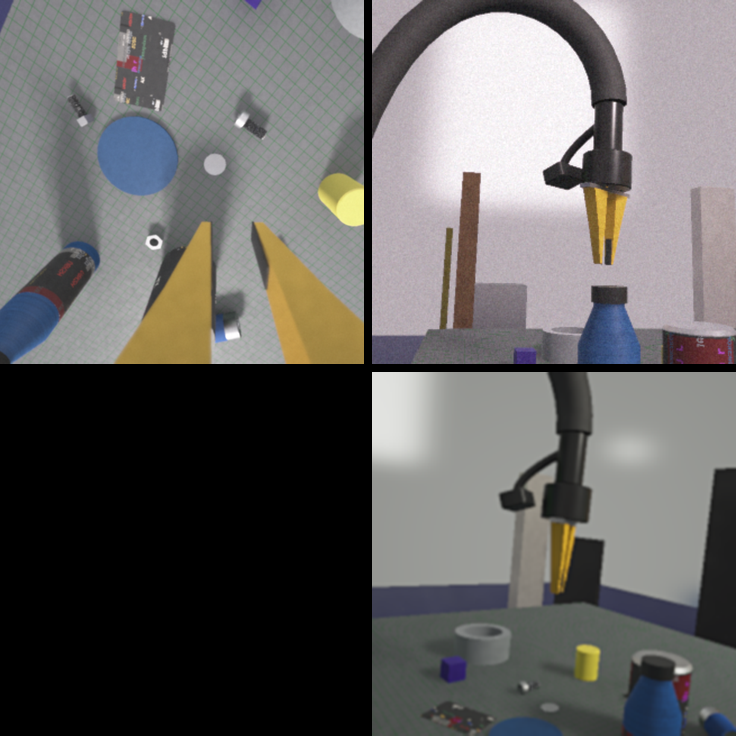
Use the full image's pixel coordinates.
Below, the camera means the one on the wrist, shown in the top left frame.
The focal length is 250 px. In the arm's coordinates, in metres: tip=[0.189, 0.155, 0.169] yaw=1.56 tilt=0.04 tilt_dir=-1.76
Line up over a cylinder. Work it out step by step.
Cylinder: pixel (348, 199)
Where the gripper would land: (224, 156)
Offset right in the picture ≈ 0.120 m
Offset up in the picture ≈ -0.028 m
Picture right, in the arm's axes = (cos(yaw), sin(yaw)) = (cos(1.56), sin(1.56)) = (0.011, 1.000)
Picture up, in the arm's axes = (-sin(yaw), cos(yaw)) = (-1.000, 0.011)
Move = offset right * picture right + offset up * picture up = 0.120 * (0.011, 1.000) + (-0.028) * (-1.000, 0.011) = (0.029, 0.120) m
Target = tip + move = (0.189, 0.155) + (0.029, 0.120) = (0.218, 0.275) m
Length of the move = sqrt(0.029^2 + 0.120^2) = 0.123 m
Already lined up (within 0.02 m)? 0.123 >= 0.02, so no
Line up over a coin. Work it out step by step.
Coin: pixel (214, 164)
Where the gripper would land: (224, 156)
Offset right in the picture ≈ -0.011 m
Offset up in the picture ≈ -0.008 m
Picture right, in the arm's axes = (cos(yaw), sin(yaw)) = (cos(1.56), sin(1.56)) = (0.011, 1.000)
Picture up, in the arm's axes = (-sin(yaw), cos(yaw)) = (-1.000, 0.011)
Move = offset right * picture right + offset up * picture up = -0.011 * (0.011, 1.000) + (-0.008) * (-1.000, 0.011) = (0.008, -0.011) m
Target = tip + move = (0.189, 0.155) + (0.008, -0.011) = (0.197, 0.144) m
Length of the move = sqrt(0.008^2 + (-0.011)^2) = 0.014 m
Already lined up (within 0.02 m)? 0.014 < 0.02, so yes
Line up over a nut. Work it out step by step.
Nut: pixel (153, 243)
Where the gripper would land: (224, 156)
Offset right in the picture ≈ -0.089 m
Offset up in the picture ≈ -0.114 m
Picture right, in the arm's axes = (cos(yaw), sin(yaw)) = (cos(1.56), sin(1.56)) = (0.011, 1.000)
Picture up, in the arm's axes = (-sin(yaw), cos(yaw)) = (-1.000, 0.011)
Move = offset right * picture right + offset up * picture up = -0.089 * (0.011, 1.000) + (-0.114) * (-1.000, 0.011) = (0.113, -0.090) m
Target = tip + move = (0.189, 0.155) + (0.113, -0.090) = (0.302, 0.065) m
Length of the move = sqrt(0.113^2 + (-0.090)^2) = 0.144 m
Already lined up (within 0.02 m)? 0.144 >= 0.02, so no
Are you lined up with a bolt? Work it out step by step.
Bolt: pixel (250, 124)
Where the gripper would land: (224, 156)
Offset right in the picture ≈ 0.025 m
Offset up in the picture ≈ 0.038 m
Picture right, in the arm's axes = (cos(yaw), sin(yaw)) = (cos(1.56), sin(1.56)) = (0.011, 1.000)
Picture up, in the arm's axes = (-sin(yaw), cos(yaw)) = (-1.000, 0.011)
Move = offset right * picture right + offset up * picture up = 0.025 * (0.011, 1.000) + 0.038 * (-1.000, 0.011) = (-0.038, 0.025) m
Target = tip + move = (0.189, 0.155) + (-0.038, 0.025) = (0.151, 0.180) m
Length of the move = sqrt((-0.038)^2 + 0.025^2) = 0.045 m
Lined up (within 0.02 m)? 0.045 >= 0.02, so no
